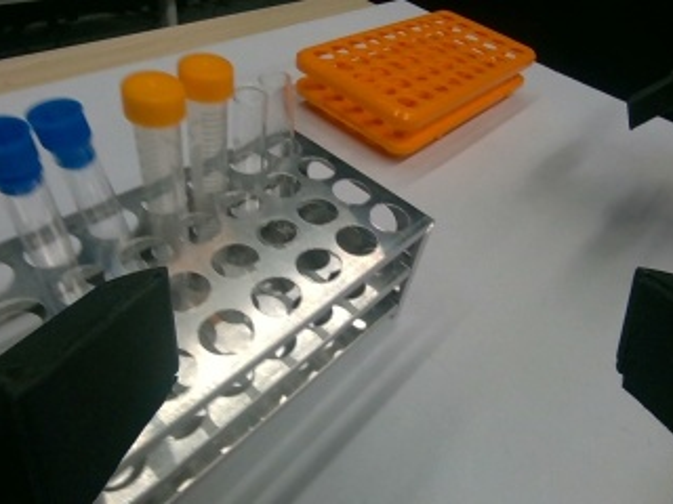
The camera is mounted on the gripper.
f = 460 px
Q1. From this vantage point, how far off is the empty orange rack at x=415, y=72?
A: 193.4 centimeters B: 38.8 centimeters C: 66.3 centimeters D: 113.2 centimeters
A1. B: 38.8 centimeters

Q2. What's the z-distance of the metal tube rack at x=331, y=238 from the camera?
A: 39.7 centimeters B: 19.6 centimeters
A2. B: 19.6 centimeters

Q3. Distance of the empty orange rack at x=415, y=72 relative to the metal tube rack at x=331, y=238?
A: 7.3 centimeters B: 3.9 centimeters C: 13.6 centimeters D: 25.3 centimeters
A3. D: 25.3 centimeters

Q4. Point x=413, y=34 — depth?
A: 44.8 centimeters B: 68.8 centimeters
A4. A: 44.8 centimeters

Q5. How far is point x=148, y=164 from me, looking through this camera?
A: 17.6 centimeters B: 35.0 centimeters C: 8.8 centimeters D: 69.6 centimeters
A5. A: 17.6 centimeters

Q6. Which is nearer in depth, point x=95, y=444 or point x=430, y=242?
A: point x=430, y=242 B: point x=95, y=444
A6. B: point x=95, y=444

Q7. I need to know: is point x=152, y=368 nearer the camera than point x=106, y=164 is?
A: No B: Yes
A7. B: Yes

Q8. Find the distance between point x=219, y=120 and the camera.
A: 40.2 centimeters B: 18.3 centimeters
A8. B: 18.3 centimeters

